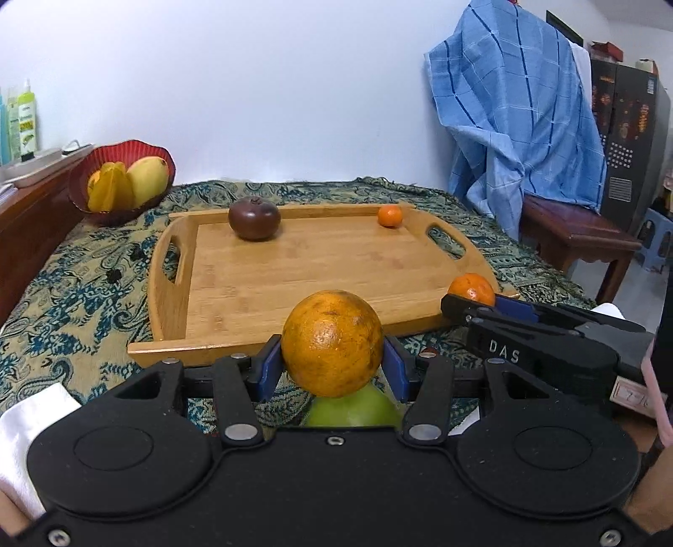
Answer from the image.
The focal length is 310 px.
Sliding the wooden tray at (234, 291) over to the red bowl at (129, 150) would move it in the image in this vertical direction: up.
To reach the red bowl at (129, 150), the wooden tray at (234, 291) would have to move horizontally in the image, toward the left.
Against the red bowl at (129, 150), in depth from the camera, the wooden tray at (234, 291) is closer.
The red bowl at (129, 150), compared to the dark purple fruit at (253, 217), appears on the left side in the image.
